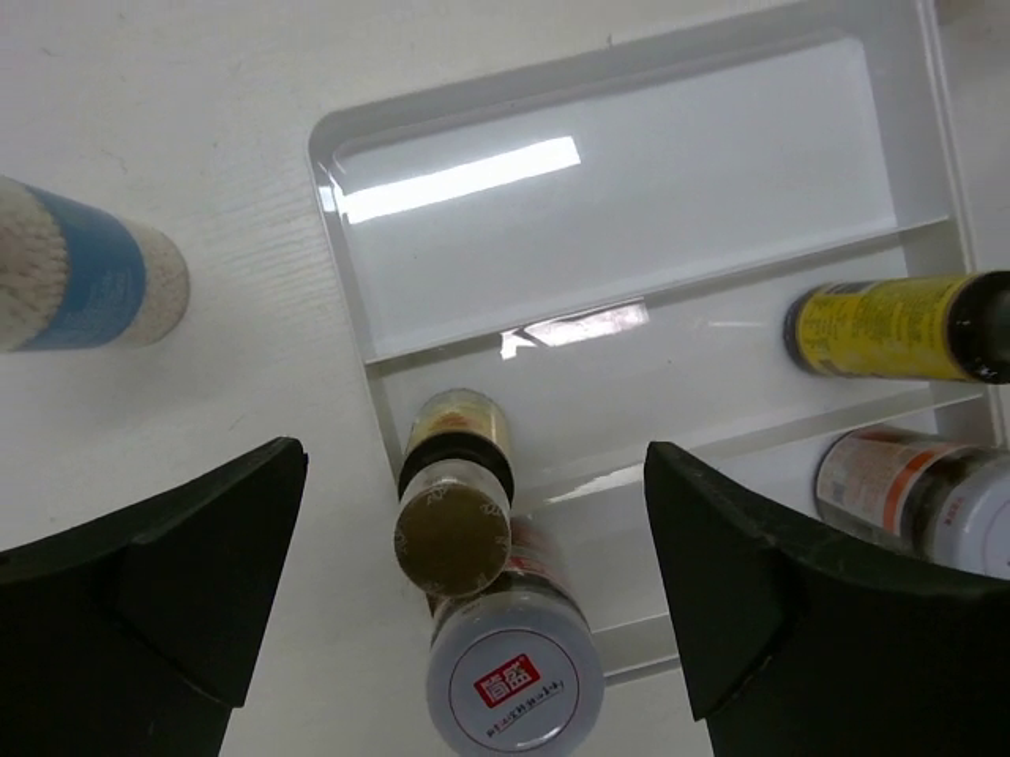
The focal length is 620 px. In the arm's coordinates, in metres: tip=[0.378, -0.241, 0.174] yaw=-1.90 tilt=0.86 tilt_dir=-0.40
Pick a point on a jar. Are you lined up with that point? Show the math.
Jar: at (513, 666)
Going straight down, the gripper lands at: (465, 436)
Gap right in the image ≈ 0.018 m
Gap up in the image ≈ -0.080 m
Image right, in the arm's axes = (cos(yaw), sin(yaw)) = (cos(-1.90), sin(-1.90)) = (-0.323, -0.946)
Image up, in the arm's axes = (-sin(yaw), cos(yaw)) = (0.946, -0.323)
Move = gap right × image right + gap up × image up = 0.018 × (-0.323, -0.946) + (-0.080) × (0.946, -0.323) = (-0.081, 0.009) m
Goal = tip + move = (0.378, -0.241) + (-0.081, 0.009) = (0.297, -0.232) m
Length of the move = √((-0.081)² + 0.009²) = 0.081 m
Lined up (within 0.02 m)? 0.081 ≥ 0.02, so no
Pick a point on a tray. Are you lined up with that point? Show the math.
Tray: at (579, 240)
Going straight down, the gripper lands at: (465, 436)
Gap right in the image ≈ 0.057 m
Gap up in the image ≈ 0.082 m
Image right, in the arm's axes = (cos(yaw), sin(yaw)) = (cos(-1.90), sin(-1.90)) = (-0.323, -0.946)
Image up, in the arm's axes = (-sin(yaw), cos(yaw)) = (0.946, -0.323)
Move = gap right × image right + gap up × image up = 0.057 × (-0.323, -0.946) + 0.082 × (0.946, -0.323) = (0.059, -0.080) m
Goal = tip + move = (0.378, -0.241) + (0.059, -0.080) = (0.437, -0.321) m
Length of the move = √(0.059² + (-0.080)²) = 0.099 m
Lined up (within 0.02 m)? 0.099 ≥ 0.02, so no
